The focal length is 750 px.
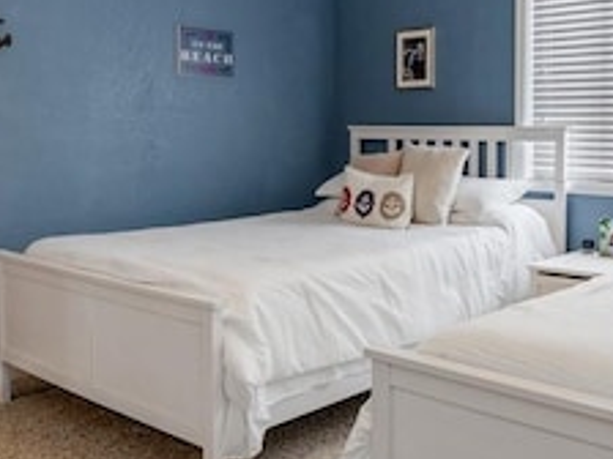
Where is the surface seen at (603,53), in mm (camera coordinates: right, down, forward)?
(1473, -882, 3482)

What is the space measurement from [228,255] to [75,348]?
2.10 ft

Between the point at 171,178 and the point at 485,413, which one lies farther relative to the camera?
the point at 171,178

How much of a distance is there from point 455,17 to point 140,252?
216 cm

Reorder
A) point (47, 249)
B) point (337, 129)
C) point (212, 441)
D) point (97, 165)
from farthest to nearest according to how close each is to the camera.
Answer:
point (337, 129), point (97, 165), point (47, 249), point (212, 441)

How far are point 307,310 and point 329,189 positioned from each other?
170 cm

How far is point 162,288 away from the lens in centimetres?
277

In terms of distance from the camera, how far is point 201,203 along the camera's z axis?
452cm

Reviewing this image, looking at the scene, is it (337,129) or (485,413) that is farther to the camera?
(337,129)

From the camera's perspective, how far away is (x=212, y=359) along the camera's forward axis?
8.08 ft

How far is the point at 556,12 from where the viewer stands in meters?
3.68

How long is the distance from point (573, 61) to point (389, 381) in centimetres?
249

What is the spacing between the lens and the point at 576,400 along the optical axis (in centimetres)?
141

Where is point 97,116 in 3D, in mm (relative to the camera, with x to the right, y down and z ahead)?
(-971, -584, 4122)

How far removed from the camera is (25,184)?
3.95m

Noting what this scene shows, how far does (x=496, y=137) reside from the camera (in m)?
3.94

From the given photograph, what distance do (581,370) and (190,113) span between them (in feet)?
10.7

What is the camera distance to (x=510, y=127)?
154 inches

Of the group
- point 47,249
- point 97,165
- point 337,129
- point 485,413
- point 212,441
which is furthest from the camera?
point 337,129

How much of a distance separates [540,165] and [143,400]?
221 centimetres

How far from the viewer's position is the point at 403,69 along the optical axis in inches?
177

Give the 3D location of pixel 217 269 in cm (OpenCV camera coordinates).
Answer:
(-26, 12, 275)

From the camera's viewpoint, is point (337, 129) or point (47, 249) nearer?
point (47, 249)
